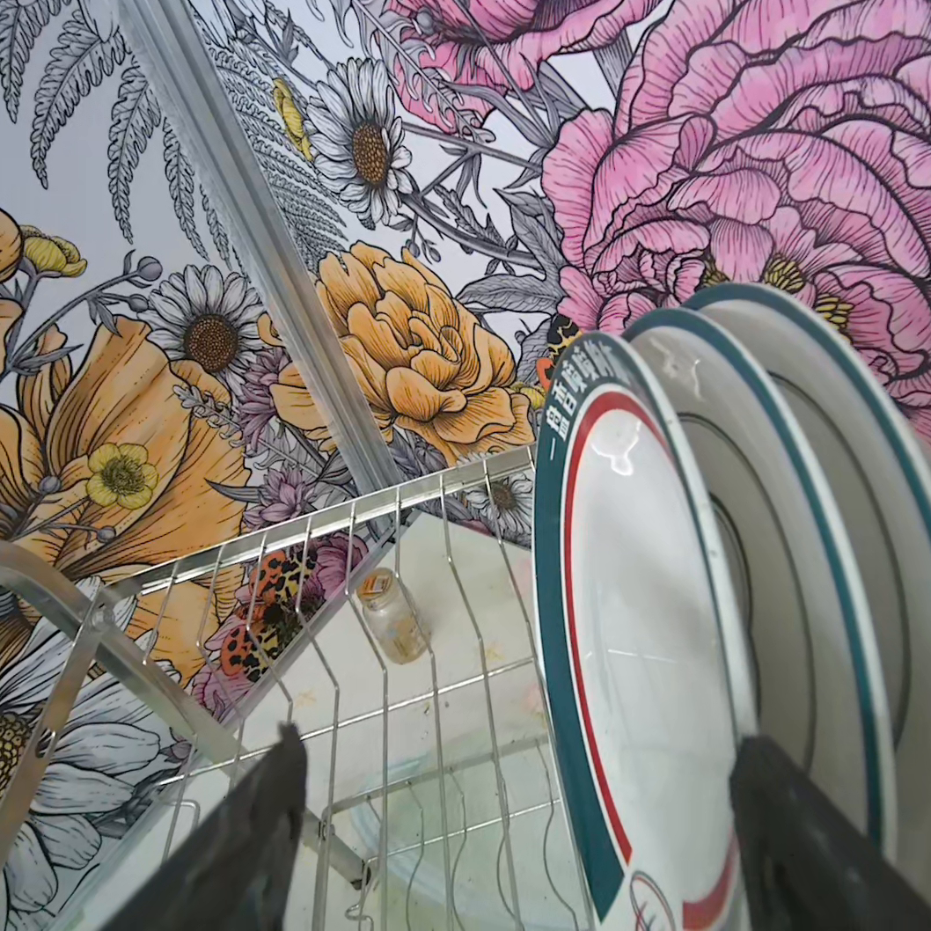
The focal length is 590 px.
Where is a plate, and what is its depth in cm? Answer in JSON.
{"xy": [610, 603], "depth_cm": 21.0}
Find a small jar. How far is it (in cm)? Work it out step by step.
Pixel: (399, 632)
Edge pixels: (368, 576), (414, 659)
Apparent size = sqrt((414 - 368)^2 + (659 - 576)^2) = 95 px
Actual size: about 9.7 cm
Depth = focal length * actual size / apparent size = 590 * 9.7 / 95 = 60.2 cm
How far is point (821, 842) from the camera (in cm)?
7.0
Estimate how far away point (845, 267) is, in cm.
33.8
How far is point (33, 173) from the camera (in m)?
0.441
